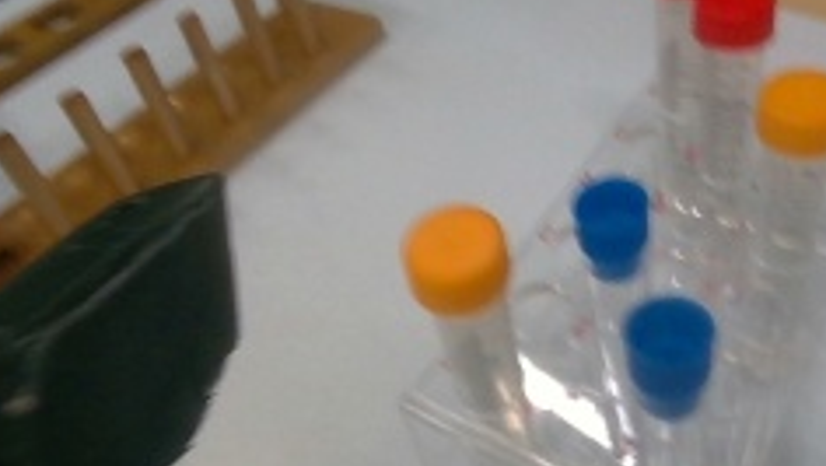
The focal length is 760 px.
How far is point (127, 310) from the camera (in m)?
0.066
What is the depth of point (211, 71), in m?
0.348
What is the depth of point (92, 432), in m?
0.062
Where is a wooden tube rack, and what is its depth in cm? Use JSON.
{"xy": [208, 117], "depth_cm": 37.4}
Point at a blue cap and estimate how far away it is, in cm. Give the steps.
Pixel: (666, 327)
Edges: (670, 299), (670, 418)
Apparent span = 418 - 299 = 119 px
Real span ≈ 2.2 cm
Depth = focal length * real span / apparent span = 760 * 2.2 / 119 = 14.1 cm
